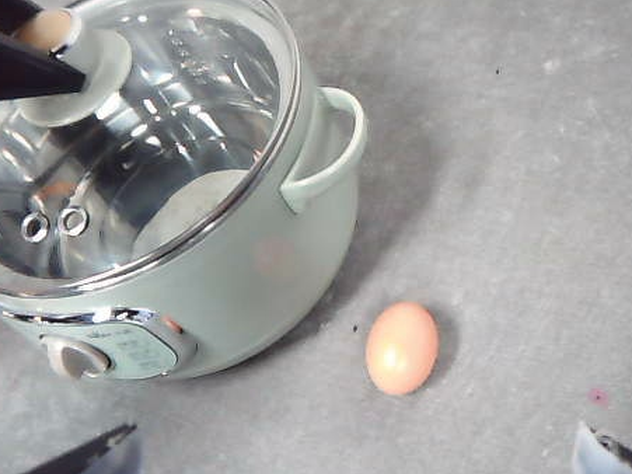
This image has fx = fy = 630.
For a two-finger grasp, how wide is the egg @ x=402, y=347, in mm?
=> In reality, the egg @ x=402, y=347 is 44 mm wide.
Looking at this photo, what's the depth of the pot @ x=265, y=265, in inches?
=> Measured from the camera, the pot @ x=265, y=265 is 14.0 in away.
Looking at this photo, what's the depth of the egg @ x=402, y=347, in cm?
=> The camera is separated from the egg @ x=402, y=347 by 36.9 cm.
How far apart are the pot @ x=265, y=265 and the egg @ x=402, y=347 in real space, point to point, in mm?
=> The straight-line distance between the pot @ x=265, y=265 and the egg @ x=402, y=347 is 92 mm.
